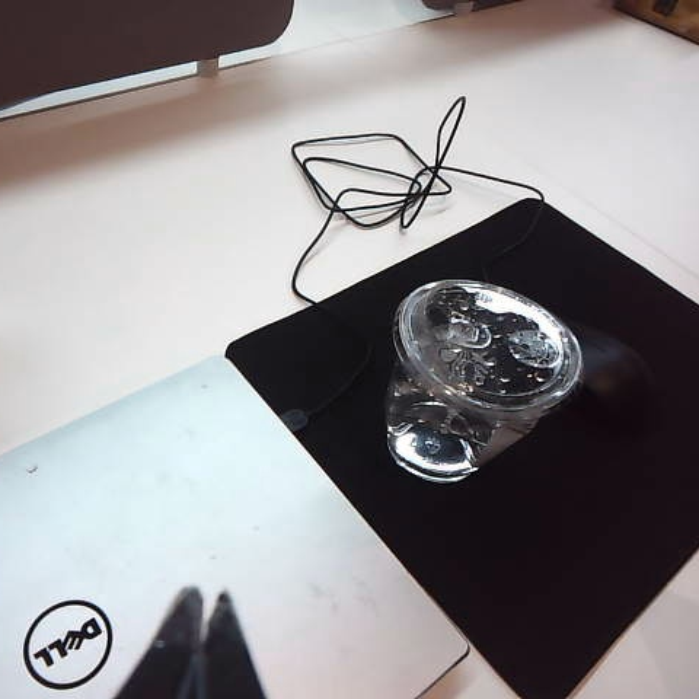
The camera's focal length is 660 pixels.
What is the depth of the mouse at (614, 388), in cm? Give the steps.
Actual size ≈ 6.3 cm
Edges: (611, 336), (616, 424)
Size in the image = √((616 − 611)² + (424 − 336)²) = 88 px
Depth = focal length × actual size / size in the image = 660 × 6.3 / 88 = 47.2 cm
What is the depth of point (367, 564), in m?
0.357
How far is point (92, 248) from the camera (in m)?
0.527
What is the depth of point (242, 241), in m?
0.552
